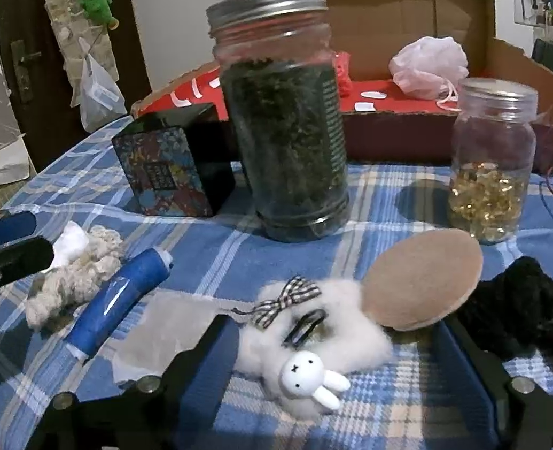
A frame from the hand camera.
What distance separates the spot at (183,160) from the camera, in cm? 19.4 cm
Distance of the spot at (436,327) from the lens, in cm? 10.5 cm
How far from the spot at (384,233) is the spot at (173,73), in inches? 65.5 in
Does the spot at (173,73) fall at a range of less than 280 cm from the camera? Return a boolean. True
